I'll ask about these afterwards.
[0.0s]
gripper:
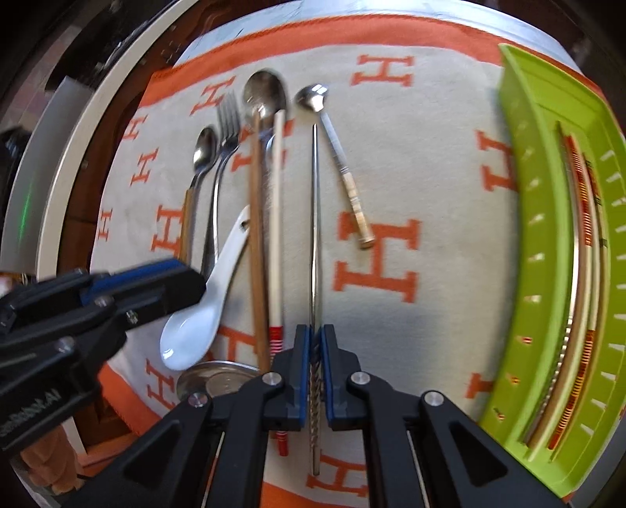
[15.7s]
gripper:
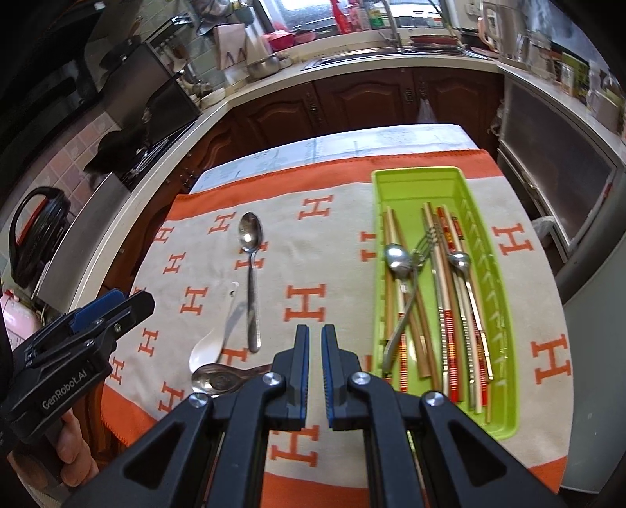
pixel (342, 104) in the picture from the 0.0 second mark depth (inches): 5.3
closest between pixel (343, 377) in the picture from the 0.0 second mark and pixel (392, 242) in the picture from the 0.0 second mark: pixel (343, 377) in the picture from the 0.0 second mark
